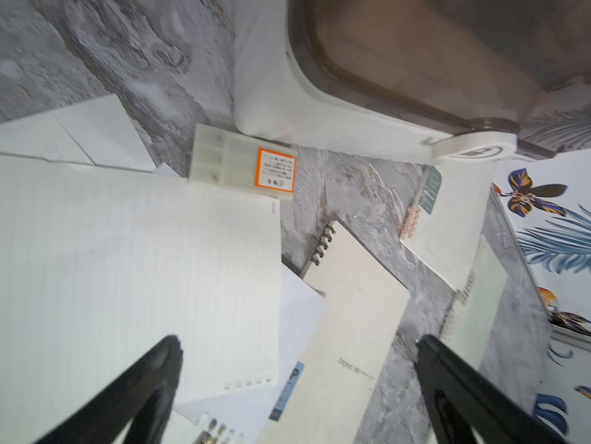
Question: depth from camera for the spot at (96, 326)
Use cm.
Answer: The depth is 19 centimeters.

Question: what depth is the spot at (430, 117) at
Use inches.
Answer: Its depth is about 6 inches.

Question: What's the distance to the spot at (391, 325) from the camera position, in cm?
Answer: About 35 centimeters from the camera.

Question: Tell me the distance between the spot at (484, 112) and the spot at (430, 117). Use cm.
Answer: roughly 3 centimeters

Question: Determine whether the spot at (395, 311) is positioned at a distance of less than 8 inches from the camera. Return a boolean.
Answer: False

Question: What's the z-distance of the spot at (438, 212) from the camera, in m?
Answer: Roughly 0.39 meters from the viewpoint.

